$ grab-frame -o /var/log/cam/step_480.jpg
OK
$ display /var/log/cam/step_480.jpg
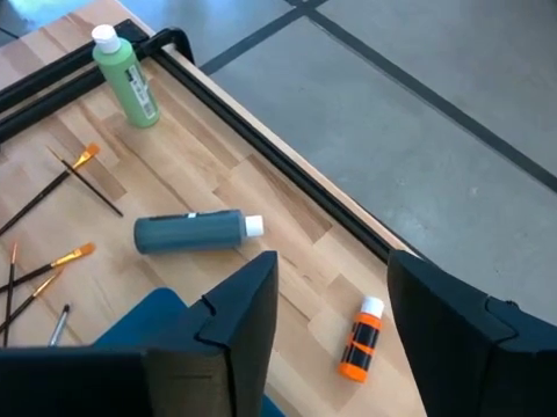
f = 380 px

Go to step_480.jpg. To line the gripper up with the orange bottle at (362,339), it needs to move 5.6cm right.
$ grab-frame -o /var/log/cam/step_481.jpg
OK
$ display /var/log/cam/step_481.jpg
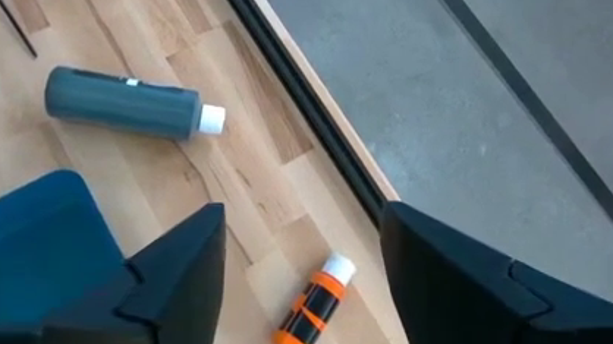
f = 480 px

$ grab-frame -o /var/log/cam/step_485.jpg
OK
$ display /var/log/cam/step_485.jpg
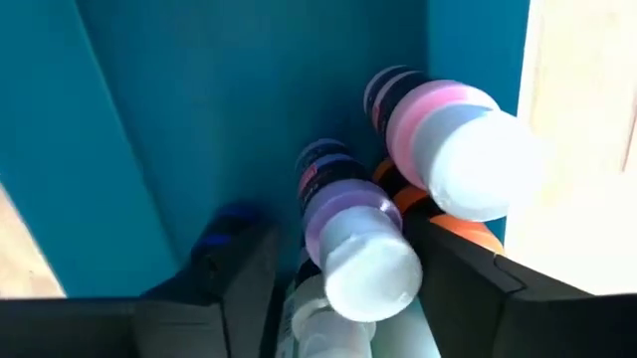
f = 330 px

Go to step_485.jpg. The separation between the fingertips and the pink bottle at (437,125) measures 4.5cm.
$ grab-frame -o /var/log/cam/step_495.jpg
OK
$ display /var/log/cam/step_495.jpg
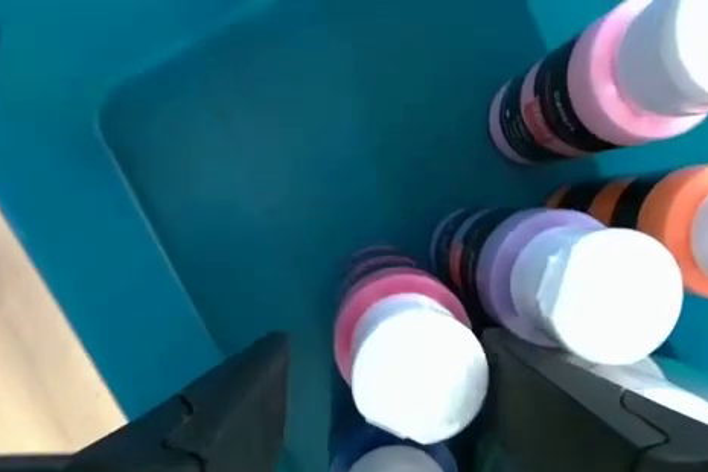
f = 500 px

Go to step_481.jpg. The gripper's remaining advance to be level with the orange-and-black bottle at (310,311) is 24.5cm.
